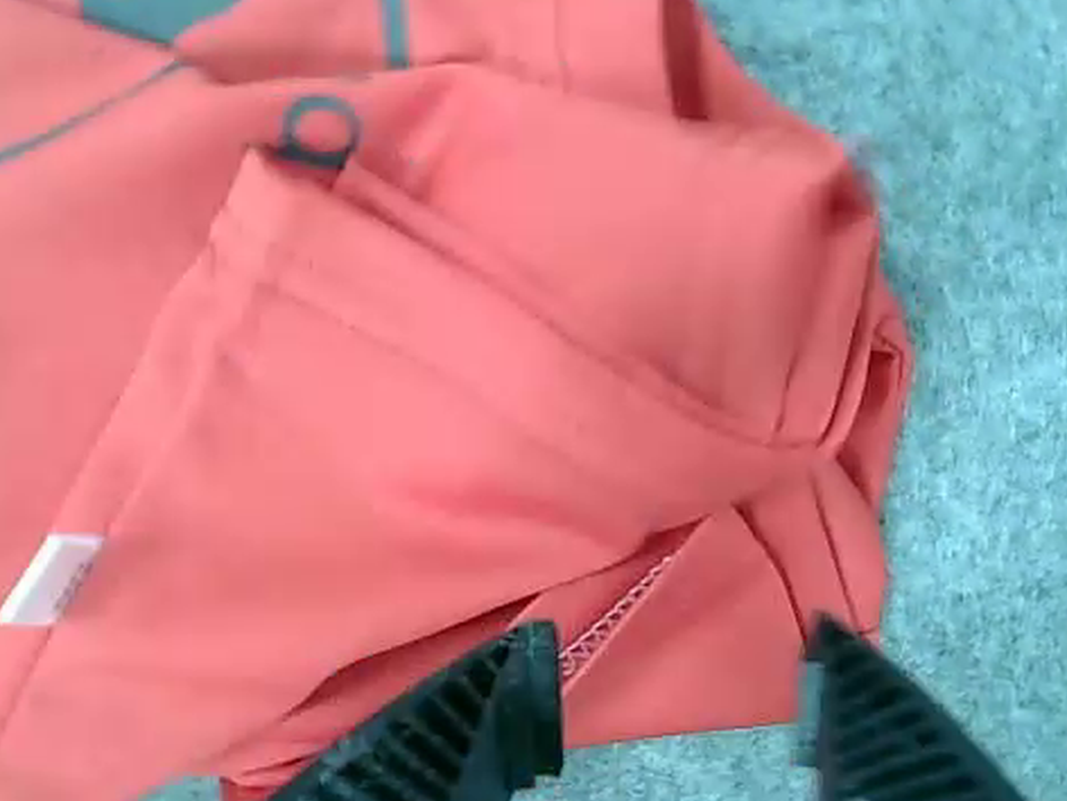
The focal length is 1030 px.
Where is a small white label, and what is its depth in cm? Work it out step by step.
Location: (48, 580)
Edge pixels: (20, 625), (80, 535)
Span in pixels = √((80 - 20)² + (625 - 535)²) = 108 px
Actual span ≈ 2.0 cm
Depth = focal length × actual span / span in pixels = 1030 × 2.0 / 108 = 19.1 cm
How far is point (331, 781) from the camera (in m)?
0.098
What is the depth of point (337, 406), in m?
0.187
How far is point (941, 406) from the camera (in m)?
0.212
